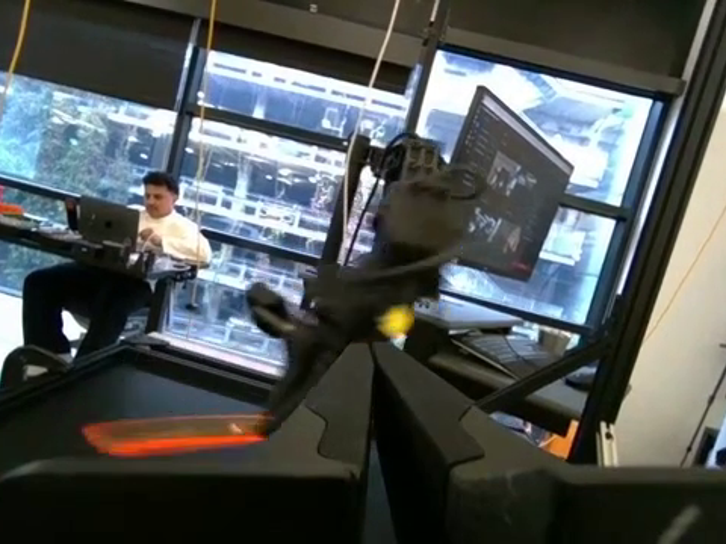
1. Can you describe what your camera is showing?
A tilted view of a workspace shows a blurry black robot arm near a bright orange-red object, with a monitor and a man seated at a laptop by large windows.
2. Could you estimate how far pixel (21, 174) is from the camera? Roughly is fine.
9 feet, roughly.
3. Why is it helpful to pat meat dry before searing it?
A dry surface browns better because heat isn't wasted on evaporating water.
4. Looking at this photo, is pixel (26, 422) or pixel (548, 372) farther from where the picture was taken?
Pixel (548, 372).
5. please estimate depth for pixel (711, 416)
Roughly is fine.
11 feet, roughly.
6. Depth-wise, which is further back, pixel (268, 213) or the table at (59, 244)?
Pixel (268, 213) is deeper.
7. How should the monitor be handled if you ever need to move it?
Hold it gently by its frame and avoid pressing on the screen.
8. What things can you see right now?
Robot arm, orange-red object, monitor, laptop, seated man, windows, hanging cables
